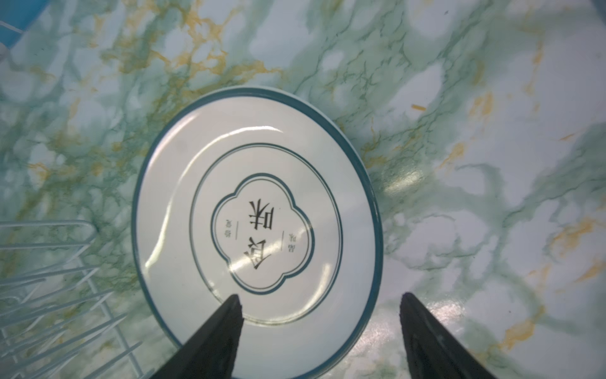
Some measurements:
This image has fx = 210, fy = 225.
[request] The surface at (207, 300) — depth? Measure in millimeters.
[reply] 163
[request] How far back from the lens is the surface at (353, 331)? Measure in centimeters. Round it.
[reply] 12
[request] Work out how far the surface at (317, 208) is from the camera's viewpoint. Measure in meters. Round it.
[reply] 0.14
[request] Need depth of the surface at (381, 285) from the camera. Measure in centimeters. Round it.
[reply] 16
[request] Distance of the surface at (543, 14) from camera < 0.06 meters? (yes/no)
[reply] No.
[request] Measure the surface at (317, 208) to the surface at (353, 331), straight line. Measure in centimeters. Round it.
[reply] 7
